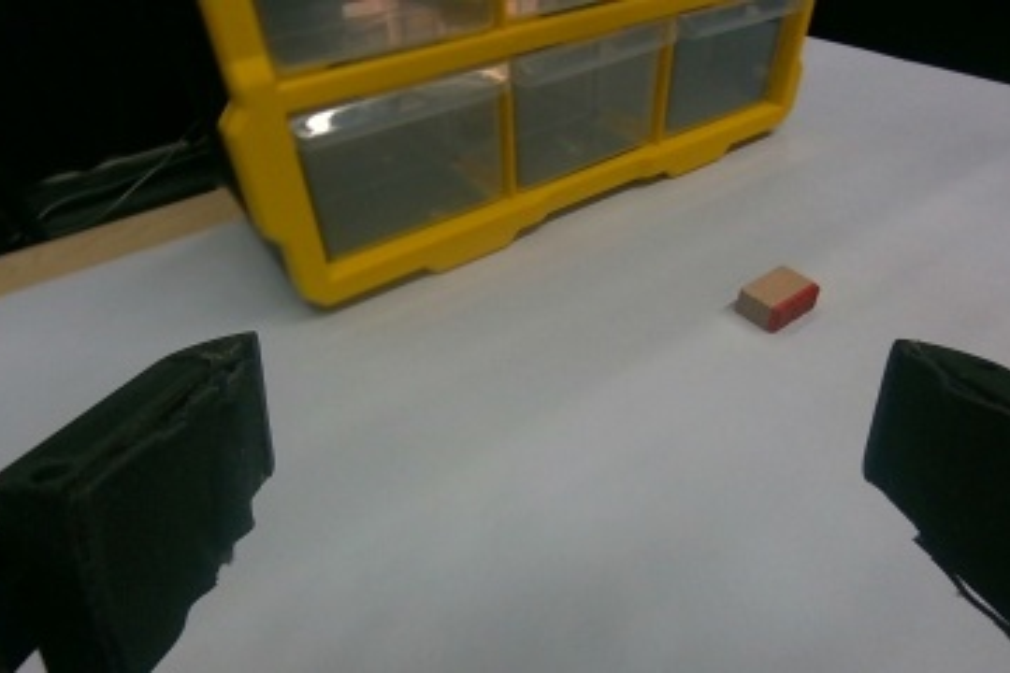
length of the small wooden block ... 4 cm
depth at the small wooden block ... 31 cm
